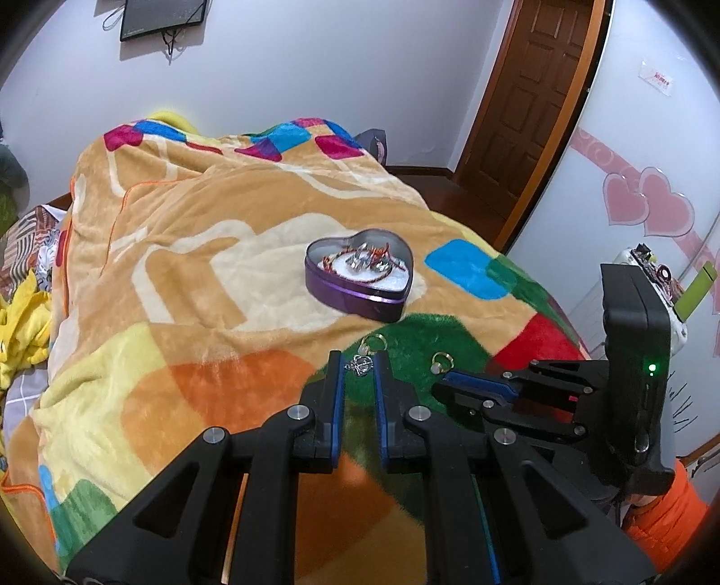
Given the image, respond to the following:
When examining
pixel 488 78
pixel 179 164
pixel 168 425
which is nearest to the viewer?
pixel 168 425

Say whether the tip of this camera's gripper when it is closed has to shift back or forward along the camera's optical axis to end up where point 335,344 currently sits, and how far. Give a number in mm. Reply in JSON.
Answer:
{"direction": "forward", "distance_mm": 78}

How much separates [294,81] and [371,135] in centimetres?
52.2

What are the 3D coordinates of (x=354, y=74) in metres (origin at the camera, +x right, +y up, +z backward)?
(-0.033, 1.192, -1.194)

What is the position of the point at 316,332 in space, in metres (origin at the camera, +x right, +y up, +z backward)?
(-0.034, -0.033, -0.208)

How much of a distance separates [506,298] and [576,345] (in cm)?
12.0

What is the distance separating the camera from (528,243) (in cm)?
110.6

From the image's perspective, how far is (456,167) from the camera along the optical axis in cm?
203.2

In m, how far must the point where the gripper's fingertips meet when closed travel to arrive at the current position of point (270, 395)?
0.073

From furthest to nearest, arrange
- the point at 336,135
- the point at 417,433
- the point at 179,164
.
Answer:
the point at 336,135
the point at 179,164
the point at 417,433

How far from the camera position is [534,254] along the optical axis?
1.096m

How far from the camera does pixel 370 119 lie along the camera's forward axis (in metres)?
1.469

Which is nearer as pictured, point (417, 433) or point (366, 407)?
point (417, 433)

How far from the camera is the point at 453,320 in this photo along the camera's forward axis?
0.752ft

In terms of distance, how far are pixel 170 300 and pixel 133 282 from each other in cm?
5.4

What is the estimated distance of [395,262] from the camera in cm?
25.7

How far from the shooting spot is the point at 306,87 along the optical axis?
1.146 metres

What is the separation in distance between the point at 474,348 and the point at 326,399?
0.570 feet

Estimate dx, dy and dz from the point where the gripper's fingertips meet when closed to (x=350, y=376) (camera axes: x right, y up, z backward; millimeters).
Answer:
(-7, -27, -60)

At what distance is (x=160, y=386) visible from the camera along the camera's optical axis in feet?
0.413

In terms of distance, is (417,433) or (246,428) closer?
(417,433)

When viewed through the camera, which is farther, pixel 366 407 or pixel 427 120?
pixel 427 120

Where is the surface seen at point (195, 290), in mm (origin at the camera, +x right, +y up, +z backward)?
(-146, 0, -212)

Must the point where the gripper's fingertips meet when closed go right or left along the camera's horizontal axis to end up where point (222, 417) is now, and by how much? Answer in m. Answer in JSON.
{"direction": "left", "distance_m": 0.075}

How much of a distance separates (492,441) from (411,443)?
0.024m

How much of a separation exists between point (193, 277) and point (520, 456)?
0.850 ft

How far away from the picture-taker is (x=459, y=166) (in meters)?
2.004
